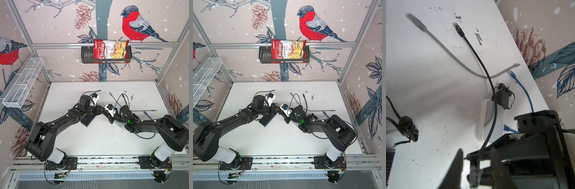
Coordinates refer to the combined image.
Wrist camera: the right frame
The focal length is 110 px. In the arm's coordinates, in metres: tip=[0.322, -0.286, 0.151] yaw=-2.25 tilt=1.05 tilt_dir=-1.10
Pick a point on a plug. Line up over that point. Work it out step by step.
Plug: at (474, 173)
Spot straight below the gripper: (431, 150)
Error right in the picture ≈ 0.002 m
Error up in the picture ≈ -0.014 m
Picture right, in the arm's axes = (cos(yaw), sin(yaw)) = (cos(-2.25), sin(-2.25)) = (-0.628, -0.778)
Picture up, in the arm's axes = (-sin(yaw), cos(yaw)) = (0.778, -0.628)
Move = error right × picture right + error up × picture up = 0.002 × (-0.628, -0.778) + (-0.014) × (0.778, -0.628) = (-0.012, 0.007) m
New position = tip + move = (0.322, -0.286) + (-0.012, 0.007) = (0.310, -0.279) m
Length of the move = √((-0.012)² + 0.007²) = 0.014 m
Lined up to begin with (within 0.02 m)? 0.014 < 0.02, so yes
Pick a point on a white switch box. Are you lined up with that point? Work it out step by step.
White switch box: at (489, 121)
Spot straight below the gripper: (431, 150)
Error right in the picture ≈ 0.125 m
Error up in the picture ≈ 0.060 m
Picture right, in the arm's axes = (cos(yaw), sin(yaw)) = (cos(-2.25), sin(-2.25)) = (-0.628, -0.778)
Picture up, in the arm's axes = (-sin(yaw), cos(yaw)) = (0.778, -0.628)
Move = error right × picture right + error up × picture up = 0.125 × (-0.628, -0.778) + 0.060 × (0.778, -0.628) = (-0.032, -0.135) m
New position = tip + move = (0.322, -0.286) + (-0.032, -0.135) = (0.290, -0.421) m
Length of the move = √((-0.032)² + (-0.135)²) = 0.139 m
Lined up (within 0.02 m)? 0.139 ≥ 0.02, so no
